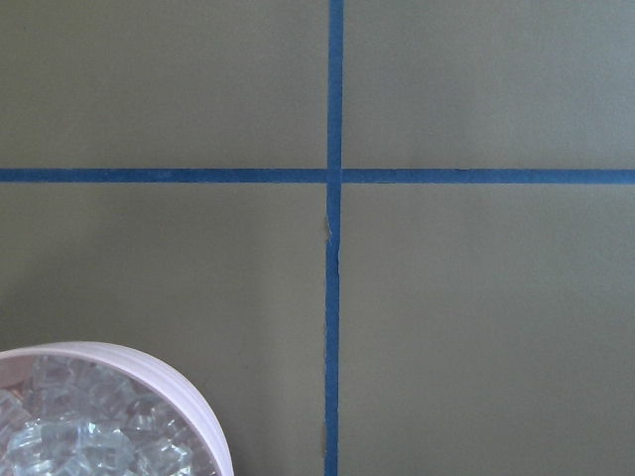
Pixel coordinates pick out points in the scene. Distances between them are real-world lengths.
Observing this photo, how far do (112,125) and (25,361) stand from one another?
0.166 meters

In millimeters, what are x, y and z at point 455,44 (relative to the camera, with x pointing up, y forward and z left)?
(133, 316, -95)

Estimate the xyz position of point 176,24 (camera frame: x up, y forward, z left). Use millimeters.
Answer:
(148, 320, 100)

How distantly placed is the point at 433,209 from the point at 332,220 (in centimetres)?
7.1

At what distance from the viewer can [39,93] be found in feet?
1.068

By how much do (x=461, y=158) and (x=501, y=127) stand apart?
0.034 meters

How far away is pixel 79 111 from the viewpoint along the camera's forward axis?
0.326m

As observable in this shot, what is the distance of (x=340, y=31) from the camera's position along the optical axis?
318 mm

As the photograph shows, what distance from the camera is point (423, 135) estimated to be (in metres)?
0.322

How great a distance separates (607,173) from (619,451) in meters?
0.204

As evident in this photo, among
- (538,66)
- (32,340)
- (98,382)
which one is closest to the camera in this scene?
(98,382)

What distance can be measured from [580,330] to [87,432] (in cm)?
33.6

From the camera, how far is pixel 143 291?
33.4 cm

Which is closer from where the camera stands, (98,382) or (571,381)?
(98,382)

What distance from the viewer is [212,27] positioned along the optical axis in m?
0.320

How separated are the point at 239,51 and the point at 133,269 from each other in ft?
0.568

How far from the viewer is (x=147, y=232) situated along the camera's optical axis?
33.1cm

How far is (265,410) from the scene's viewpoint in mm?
339

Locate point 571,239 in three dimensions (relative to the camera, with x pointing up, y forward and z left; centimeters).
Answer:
(-0.2, 32.5, -18.0)

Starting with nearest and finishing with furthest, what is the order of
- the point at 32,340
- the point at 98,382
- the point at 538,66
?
1. the point at 98,382
2. the point at 538,66
3. the point at 32,340

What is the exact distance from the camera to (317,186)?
0.326 metres

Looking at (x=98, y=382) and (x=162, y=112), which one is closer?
(x=98, y=382)
